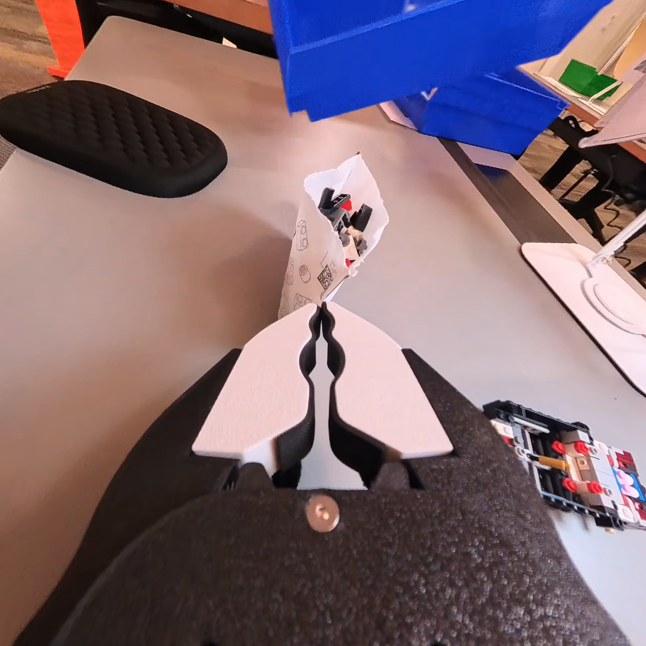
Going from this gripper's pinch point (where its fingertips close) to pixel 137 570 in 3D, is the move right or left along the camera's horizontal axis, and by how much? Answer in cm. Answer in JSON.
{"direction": "left", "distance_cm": 2.9}

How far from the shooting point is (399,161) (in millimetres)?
422

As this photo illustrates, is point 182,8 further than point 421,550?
Yes

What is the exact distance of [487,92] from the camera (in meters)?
0.466

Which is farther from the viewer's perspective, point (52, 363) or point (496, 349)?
point (496, 349)

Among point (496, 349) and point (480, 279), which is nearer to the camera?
point (496, 349)

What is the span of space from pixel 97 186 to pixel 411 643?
1.077 ft

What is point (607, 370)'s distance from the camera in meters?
0.278

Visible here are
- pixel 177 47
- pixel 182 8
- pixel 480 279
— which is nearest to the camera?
pixel 480 279

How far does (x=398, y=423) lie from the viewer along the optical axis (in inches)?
2.77

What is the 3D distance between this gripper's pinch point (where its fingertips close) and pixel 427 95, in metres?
0.542

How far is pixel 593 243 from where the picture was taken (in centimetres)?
44.9

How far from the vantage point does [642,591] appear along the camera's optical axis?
16.9 centimetres

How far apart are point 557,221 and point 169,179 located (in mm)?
575

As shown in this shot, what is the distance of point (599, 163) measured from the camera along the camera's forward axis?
1.324 m

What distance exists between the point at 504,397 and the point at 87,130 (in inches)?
17.03

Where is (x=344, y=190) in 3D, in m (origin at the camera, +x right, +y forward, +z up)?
(0.013, 0.159, 0.078)

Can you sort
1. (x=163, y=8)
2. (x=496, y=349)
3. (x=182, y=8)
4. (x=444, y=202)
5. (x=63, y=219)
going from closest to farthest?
(x=63, y=219), (x=496, y=349), (x=444, y=202), (x=182, y=8), (x=163, y=8)

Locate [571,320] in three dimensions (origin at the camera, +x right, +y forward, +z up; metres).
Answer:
(0.284, 0.309, 0.002)

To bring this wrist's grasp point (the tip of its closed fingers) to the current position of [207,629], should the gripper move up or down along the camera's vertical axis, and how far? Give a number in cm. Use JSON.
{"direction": "down", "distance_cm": 5.1}

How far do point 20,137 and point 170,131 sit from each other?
0.383 feet

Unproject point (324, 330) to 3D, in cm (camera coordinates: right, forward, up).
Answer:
(0.1, 12.2, -0.3)

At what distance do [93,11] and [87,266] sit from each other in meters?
0.867

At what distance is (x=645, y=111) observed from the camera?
0.253m

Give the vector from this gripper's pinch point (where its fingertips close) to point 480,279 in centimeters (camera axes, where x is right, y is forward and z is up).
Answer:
(17.9, 16.3, 4.1)

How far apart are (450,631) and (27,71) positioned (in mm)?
2656

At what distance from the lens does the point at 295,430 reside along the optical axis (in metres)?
0.069
